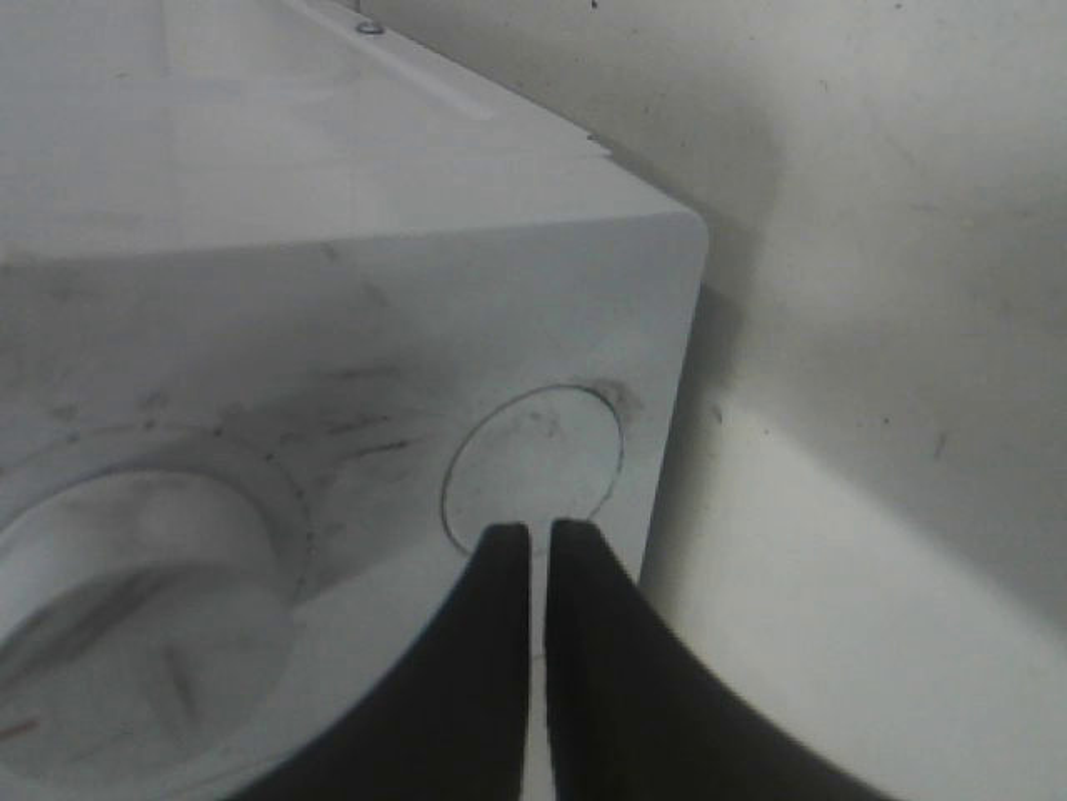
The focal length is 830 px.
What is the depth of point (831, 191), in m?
0.14
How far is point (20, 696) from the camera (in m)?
0.10
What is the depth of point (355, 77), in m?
0.19
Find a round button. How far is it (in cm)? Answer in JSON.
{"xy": [539, 463], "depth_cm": 14.2}
